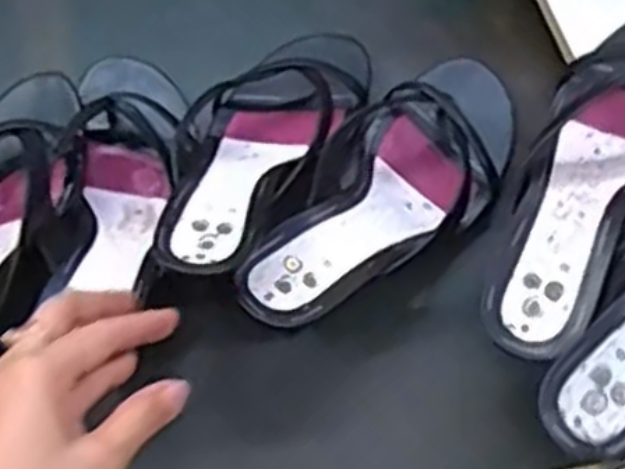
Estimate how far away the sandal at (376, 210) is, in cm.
59.0
